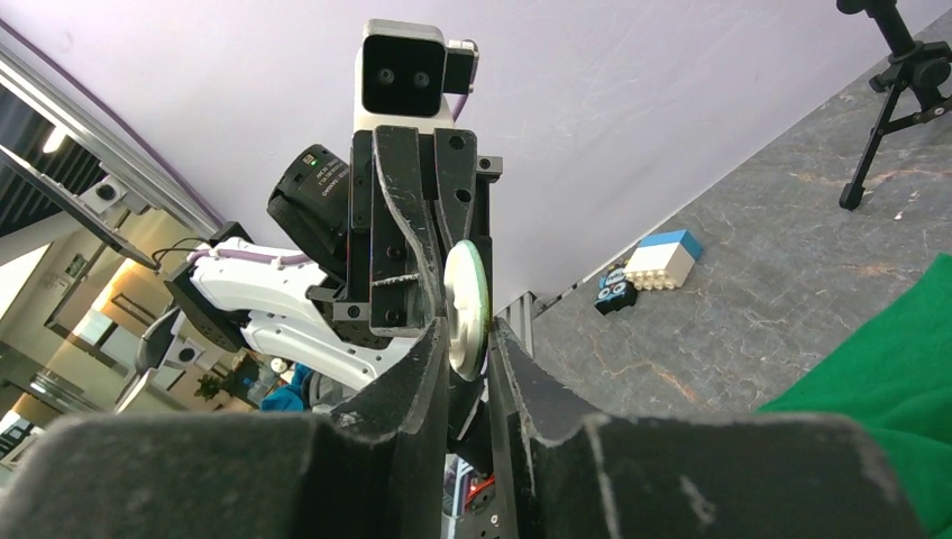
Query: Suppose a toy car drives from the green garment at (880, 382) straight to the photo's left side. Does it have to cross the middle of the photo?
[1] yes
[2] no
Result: 1
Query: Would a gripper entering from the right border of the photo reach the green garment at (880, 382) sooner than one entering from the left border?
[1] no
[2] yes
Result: 2
